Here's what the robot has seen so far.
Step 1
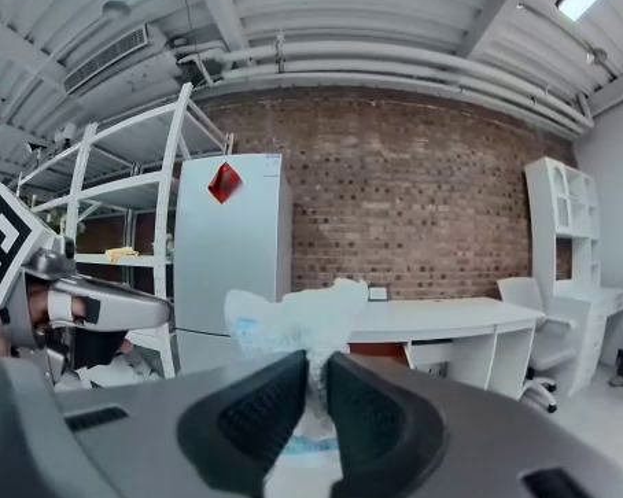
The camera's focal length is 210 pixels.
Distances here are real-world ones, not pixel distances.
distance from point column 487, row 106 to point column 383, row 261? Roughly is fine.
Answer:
195 centimetres
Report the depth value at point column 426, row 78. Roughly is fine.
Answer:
132 centimetres
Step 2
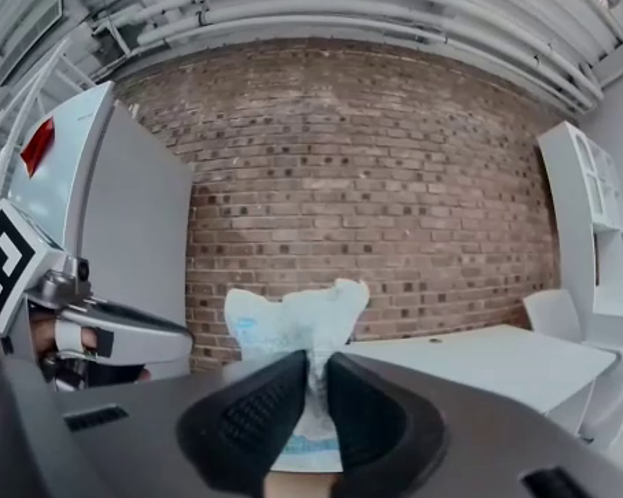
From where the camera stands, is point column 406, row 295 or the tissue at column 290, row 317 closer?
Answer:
the tissue at column 290, row 317
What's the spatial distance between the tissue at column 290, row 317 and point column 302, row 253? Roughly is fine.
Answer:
77 centimetres
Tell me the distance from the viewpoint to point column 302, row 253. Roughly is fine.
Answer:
89 centimetres
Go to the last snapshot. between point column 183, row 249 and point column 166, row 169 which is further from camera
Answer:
point column 183, row 249
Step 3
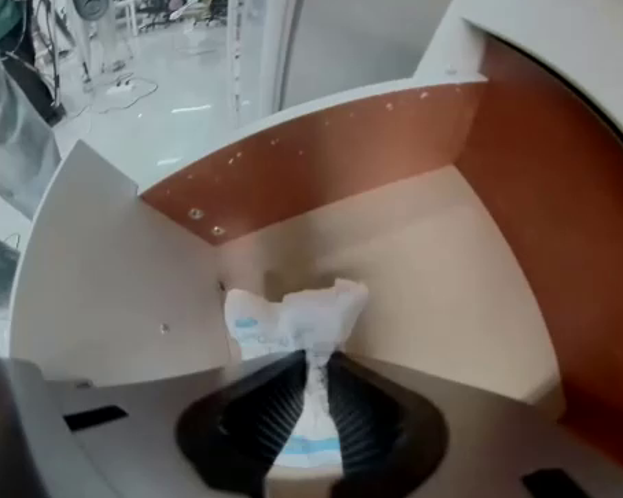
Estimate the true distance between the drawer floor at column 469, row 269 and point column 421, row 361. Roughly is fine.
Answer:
9 centimetres
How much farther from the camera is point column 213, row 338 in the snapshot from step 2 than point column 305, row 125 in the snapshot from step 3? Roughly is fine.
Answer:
73 centimetres
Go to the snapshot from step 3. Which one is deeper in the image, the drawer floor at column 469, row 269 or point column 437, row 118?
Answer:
the drawer floor at column 469, row 269
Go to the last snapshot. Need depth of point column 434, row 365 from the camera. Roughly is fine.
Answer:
14 centimetres
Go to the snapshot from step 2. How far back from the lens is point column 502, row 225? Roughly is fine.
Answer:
89 centimetres
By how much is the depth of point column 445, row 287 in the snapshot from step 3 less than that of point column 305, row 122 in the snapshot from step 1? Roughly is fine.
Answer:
139 centimetres
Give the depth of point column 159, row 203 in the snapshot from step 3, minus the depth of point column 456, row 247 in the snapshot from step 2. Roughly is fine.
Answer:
-74 centimetres
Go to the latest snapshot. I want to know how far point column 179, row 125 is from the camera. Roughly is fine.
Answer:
38 centimetres
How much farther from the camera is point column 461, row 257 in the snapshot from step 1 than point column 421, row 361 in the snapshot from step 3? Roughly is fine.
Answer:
127 centimetres
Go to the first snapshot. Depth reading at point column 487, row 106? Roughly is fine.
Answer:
143 centimetres
